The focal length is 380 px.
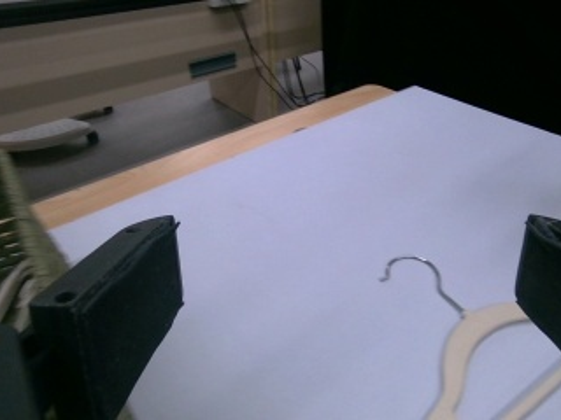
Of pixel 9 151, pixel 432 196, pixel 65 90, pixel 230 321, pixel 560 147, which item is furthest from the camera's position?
pixel 9 151

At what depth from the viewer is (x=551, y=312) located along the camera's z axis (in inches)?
3.02

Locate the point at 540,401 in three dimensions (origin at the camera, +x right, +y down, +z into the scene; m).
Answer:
(0.174, 0.128, 0.239)

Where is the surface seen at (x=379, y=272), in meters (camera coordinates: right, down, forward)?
(0.090, 0.056, 0.339)

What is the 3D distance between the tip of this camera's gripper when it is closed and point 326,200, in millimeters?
318

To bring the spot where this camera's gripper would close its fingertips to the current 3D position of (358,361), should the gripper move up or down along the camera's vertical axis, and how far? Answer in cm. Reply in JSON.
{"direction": "down", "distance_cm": 10.3}

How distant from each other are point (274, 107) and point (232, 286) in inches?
63.38

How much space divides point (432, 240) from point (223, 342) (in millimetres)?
219

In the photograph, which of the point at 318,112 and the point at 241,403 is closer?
the point at 241,403

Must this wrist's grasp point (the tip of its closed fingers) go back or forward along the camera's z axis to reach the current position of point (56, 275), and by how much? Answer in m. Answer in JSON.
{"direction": "forward", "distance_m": 0.098}

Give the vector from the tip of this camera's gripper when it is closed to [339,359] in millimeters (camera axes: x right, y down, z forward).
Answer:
(25, 102, 163)

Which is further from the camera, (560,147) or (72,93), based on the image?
(72,93)

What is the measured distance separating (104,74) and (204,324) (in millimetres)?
1307

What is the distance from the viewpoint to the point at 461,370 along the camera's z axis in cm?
25.9

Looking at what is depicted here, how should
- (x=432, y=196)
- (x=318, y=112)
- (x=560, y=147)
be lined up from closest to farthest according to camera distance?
(x=432, y=196) < (x=560, y=147) < (x=318, y=112)

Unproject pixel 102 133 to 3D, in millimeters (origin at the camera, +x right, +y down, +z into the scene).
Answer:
(-865, -374, 1926)

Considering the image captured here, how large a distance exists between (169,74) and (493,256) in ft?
4.634

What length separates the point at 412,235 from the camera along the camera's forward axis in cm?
37.5

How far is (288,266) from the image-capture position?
351 millimetres

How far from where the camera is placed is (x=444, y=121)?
22.36 inches

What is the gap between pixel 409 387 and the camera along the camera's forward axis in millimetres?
255

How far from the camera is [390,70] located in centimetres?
132.0

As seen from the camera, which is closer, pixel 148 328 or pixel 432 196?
pixel 148 328

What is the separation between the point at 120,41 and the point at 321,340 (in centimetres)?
136.4

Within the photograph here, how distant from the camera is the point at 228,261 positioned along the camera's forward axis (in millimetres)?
361

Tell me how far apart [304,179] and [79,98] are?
1187 mm

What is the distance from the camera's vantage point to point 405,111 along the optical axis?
60.3 centimetres
